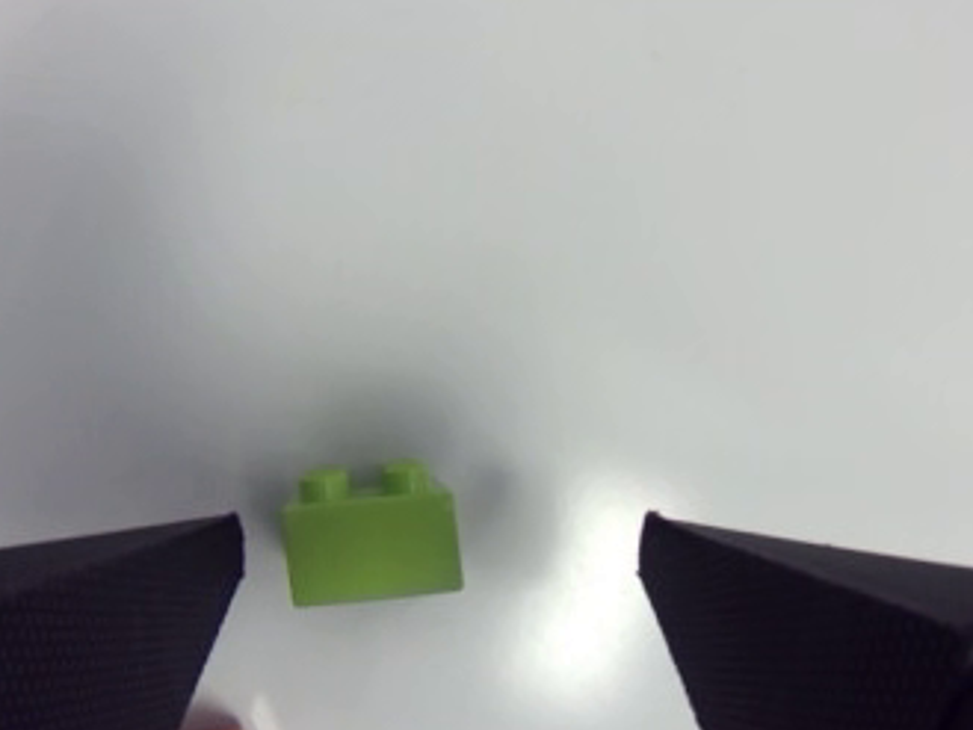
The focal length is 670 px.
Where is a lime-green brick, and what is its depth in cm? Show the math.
Position in the image: (374, 533)
Edges: (283, 542), (457, 523)
Size in the image = √((457 - 283)² + (542 - 523)²) = 175 px
Physical size ≈ 3.1 cm
Distance from the camera = focal length · physical size / size in the image = 670 · 3.1 / 175 = 11.9 cm
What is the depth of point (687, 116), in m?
0.166
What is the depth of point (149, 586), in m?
0.074
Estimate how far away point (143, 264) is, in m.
0.146
